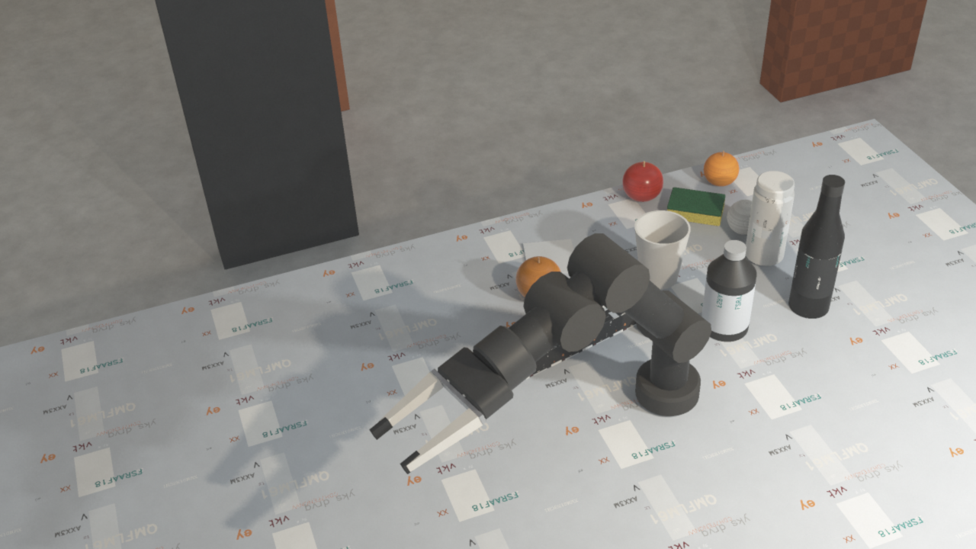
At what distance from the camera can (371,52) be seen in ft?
12.57

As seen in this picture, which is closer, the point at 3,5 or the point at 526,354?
the point at 526,354

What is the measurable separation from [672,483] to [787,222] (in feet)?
1.59

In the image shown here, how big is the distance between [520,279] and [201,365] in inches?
19.15

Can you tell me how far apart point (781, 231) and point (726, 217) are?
0.16 meters

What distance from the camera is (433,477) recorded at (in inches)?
57.85

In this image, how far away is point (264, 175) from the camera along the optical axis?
285.1 cm

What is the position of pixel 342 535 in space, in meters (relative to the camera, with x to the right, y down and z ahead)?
(-0.182, 0.327, 1.406)

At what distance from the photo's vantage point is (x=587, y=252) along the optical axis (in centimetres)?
131.6

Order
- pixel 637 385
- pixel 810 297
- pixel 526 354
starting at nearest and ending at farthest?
pixel 526 354, pixel 637 385, pixel 810 297

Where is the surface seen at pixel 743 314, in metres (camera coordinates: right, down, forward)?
(0.365, 0.057, 1.607)

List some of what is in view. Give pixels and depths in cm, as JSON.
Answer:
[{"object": "cup", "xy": [659, 254], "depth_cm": 167.1}, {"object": "ball", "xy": [740, 216], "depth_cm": 178.5}]

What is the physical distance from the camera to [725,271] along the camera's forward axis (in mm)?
1570

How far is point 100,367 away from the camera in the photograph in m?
1.65

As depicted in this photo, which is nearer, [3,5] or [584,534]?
[584,534]

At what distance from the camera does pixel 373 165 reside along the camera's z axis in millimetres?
3331

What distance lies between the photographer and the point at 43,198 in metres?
3.27

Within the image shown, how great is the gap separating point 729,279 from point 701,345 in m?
0.14
